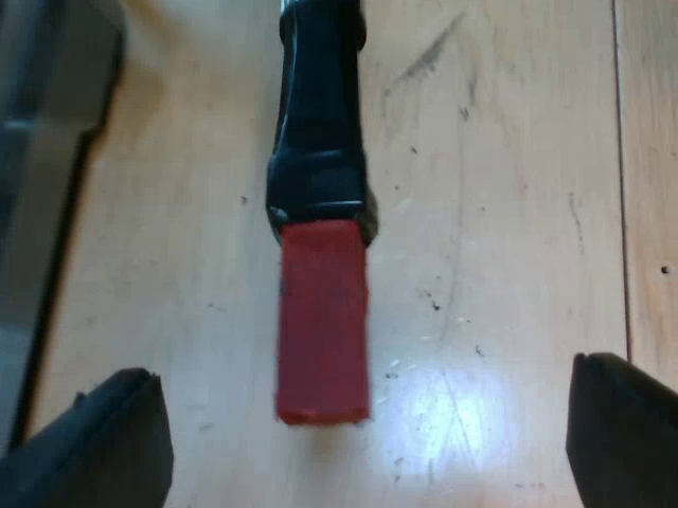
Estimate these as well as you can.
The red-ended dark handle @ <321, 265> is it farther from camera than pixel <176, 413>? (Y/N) N
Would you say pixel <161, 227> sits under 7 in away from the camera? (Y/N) N
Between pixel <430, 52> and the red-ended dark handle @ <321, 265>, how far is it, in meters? roughly 0.21 m
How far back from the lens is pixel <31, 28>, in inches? Somewhere near 11 in.
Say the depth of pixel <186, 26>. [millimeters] Roughly 343 mm.
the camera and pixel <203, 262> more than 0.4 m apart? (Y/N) N
